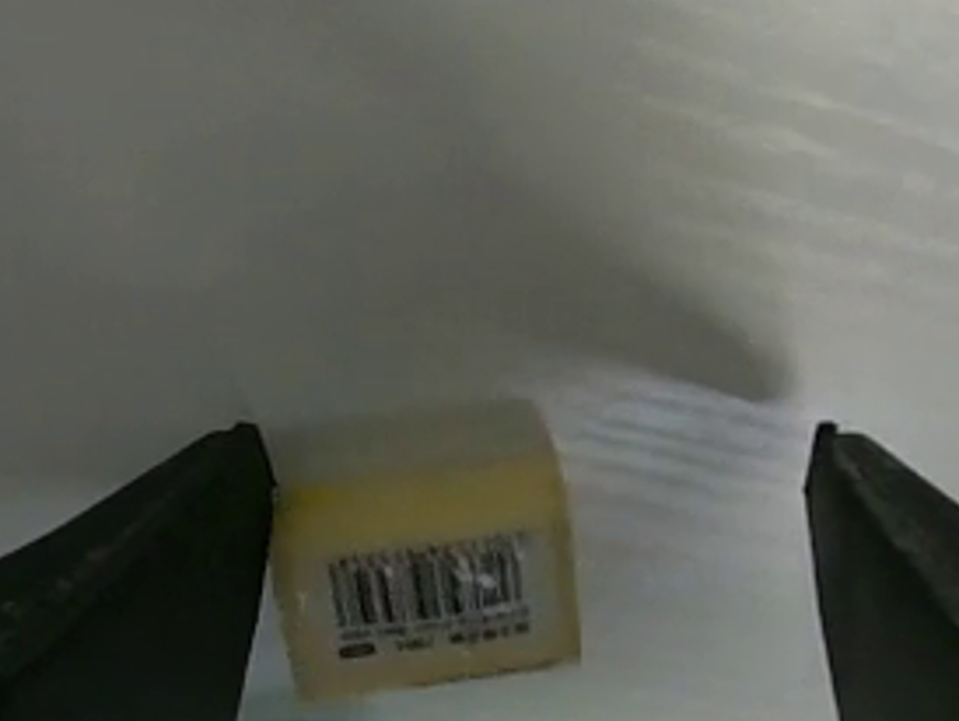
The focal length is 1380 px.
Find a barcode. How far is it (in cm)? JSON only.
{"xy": [467, 582], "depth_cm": 15.0}
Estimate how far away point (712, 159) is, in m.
0.146
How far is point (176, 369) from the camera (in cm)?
14.5
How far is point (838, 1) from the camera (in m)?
0.141
